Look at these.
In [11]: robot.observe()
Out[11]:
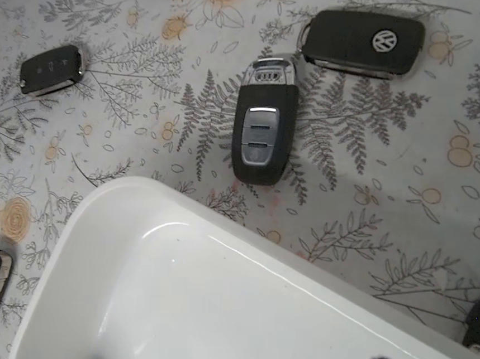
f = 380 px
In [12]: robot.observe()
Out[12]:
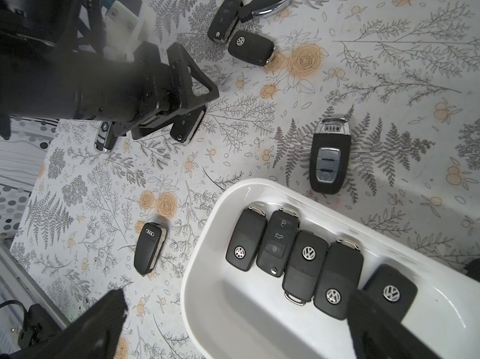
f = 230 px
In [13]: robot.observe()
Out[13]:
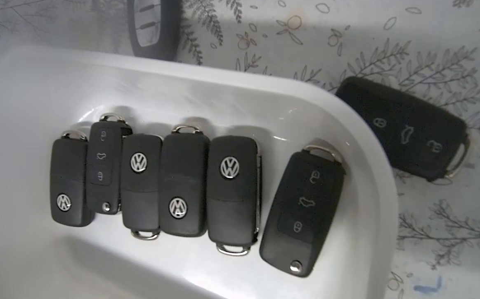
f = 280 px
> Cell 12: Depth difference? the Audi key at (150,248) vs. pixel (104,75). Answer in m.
0.112 m
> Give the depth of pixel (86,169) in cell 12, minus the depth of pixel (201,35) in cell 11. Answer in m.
0.139 m
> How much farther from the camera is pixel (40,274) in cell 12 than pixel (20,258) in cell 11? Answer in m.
0.131 m
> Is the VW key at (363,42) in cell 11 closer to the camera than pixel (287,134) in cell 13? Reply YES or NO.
NO
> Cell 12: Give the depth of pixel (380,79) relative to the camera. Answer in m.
0.253 m
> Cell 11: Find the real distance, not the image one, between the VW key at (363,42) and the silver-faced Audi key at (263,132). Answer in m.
0.076 m
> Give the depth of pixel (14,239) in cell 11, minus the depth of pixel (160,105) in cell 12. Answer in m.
0.086 m
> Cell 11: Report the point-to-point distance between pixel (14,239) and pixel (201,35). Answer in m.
0.230 m
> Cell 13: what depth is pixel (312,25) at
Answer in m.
0.174 m
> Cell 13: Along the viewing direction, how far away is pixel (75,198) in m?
0.212 m
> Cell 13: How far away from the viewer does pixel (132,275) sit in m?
0.206 m
